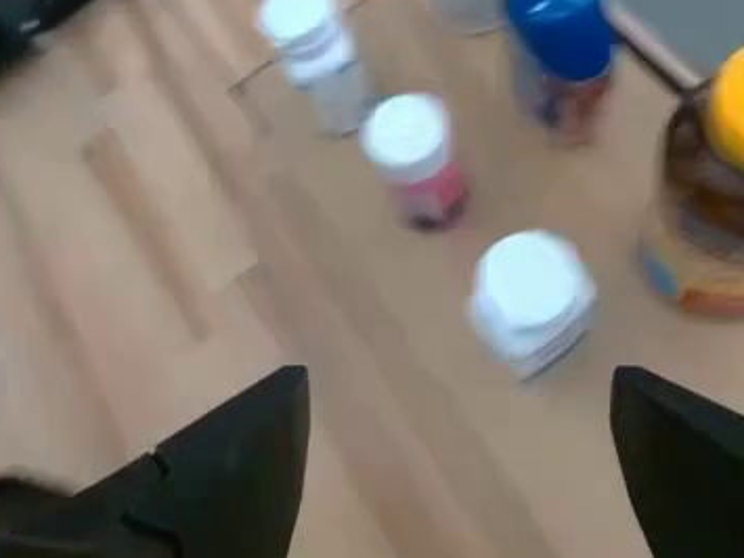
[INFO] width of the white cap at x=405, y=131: 41mm.
